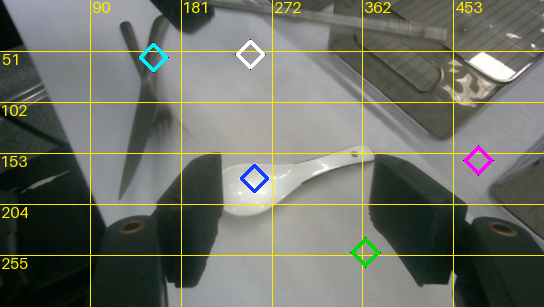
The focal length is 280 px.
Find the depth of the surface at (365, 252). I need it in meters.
~0.204 m
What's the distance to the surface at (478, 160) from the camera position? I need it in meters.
~0.232 m
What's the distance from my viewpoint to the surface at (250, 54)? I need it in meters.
~0.296 m
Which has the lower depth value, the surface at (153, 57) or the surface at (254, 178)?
the surface at (254, 178)
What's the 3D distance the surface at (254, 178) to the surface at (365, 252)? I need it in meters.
~0.099 m
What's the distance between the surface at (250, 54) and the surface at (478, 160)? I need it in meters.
~0.234 m
